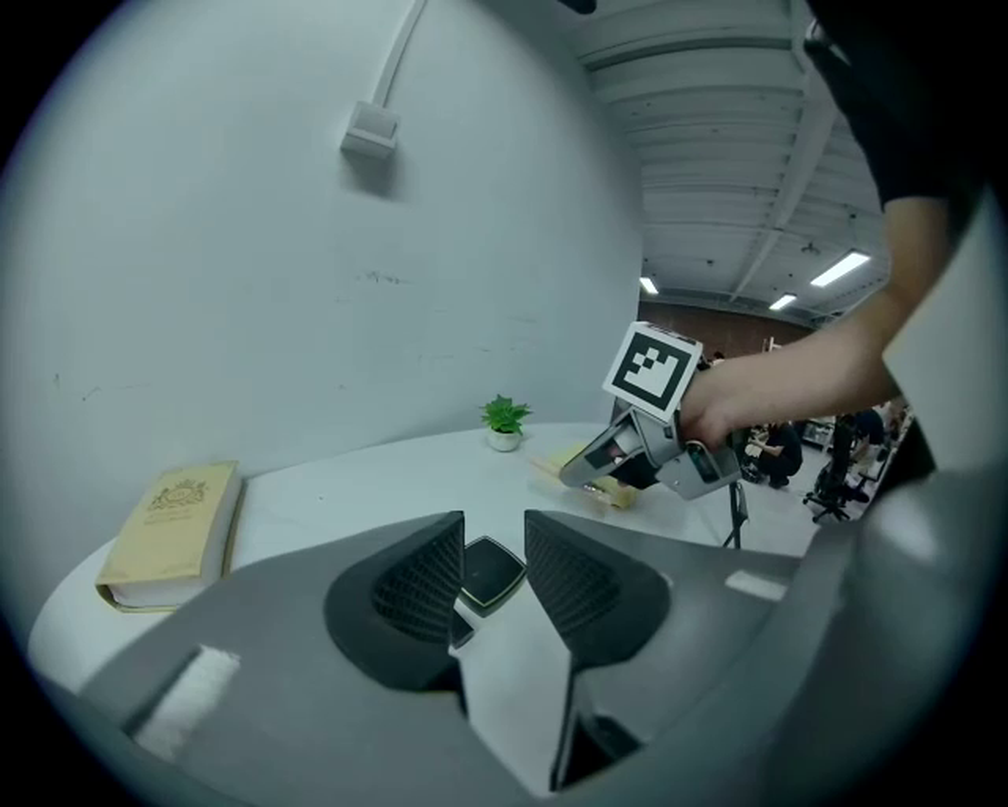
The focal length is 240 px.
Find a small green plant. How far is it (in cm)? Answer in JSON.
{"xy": [501, 416], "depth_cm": 44.0}
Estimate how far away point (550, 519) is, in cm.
9.4
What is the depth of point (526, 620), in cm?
16.4
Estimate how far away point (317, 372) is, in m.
0.33
